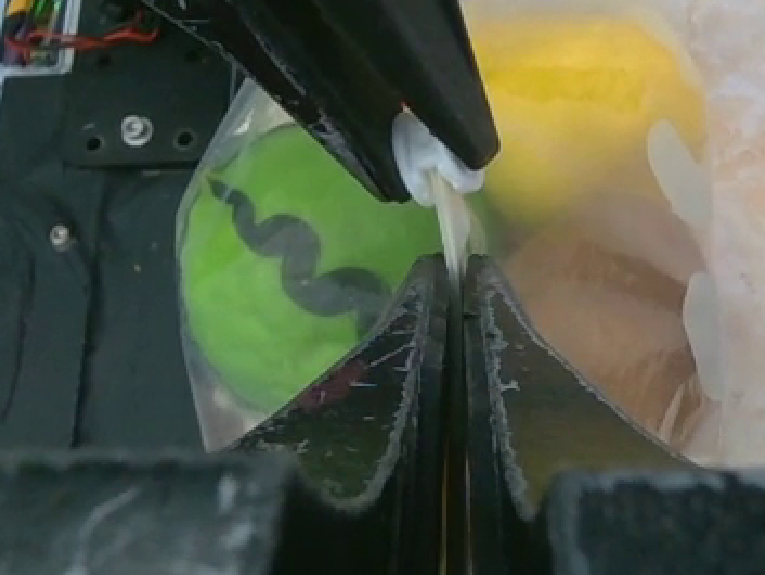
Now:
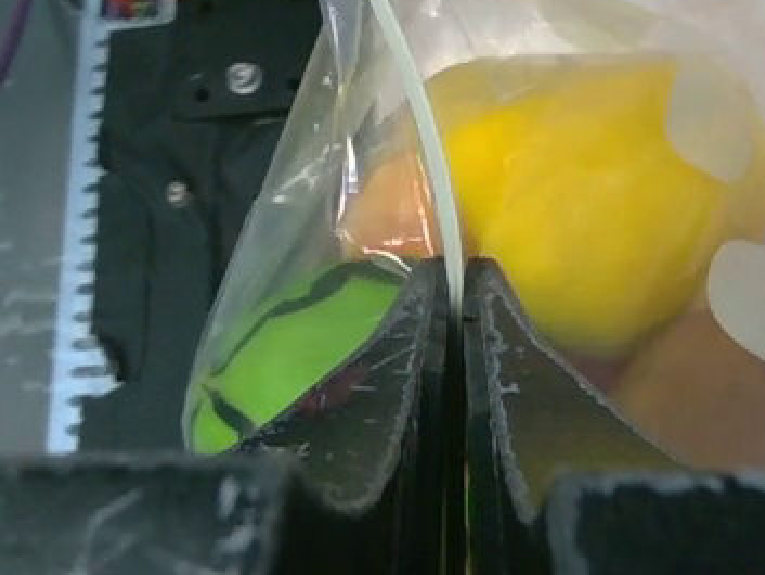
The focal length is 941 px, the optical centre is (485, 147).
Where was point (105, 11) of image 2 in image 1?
[2, 57]
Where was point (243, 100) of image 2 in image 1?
[135, 152]
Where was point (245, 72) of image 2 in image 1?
[138, 125]
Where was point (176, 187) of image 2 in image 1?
[60, 231]
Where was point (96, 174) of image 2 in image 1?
out of view
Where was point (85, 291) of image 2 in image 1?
out of view
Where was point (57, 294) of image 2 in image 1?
out of view
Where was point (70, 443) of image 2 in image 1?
out of view
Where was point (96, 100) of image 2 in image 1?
out of view
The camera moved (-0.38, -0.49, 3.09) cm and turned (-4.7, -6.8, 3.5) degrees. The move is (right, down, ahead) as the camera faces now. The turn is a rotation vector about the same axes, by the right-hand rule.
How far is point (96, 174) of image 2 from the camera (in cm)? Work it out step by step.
In image 1: out of view, so can't triangulate
Depth ≈ 39.1 cm
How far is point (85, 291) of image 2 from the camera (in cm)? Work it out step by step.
In image 1: out of view, so can't triangulate
Depth ≈ 37.7 cm
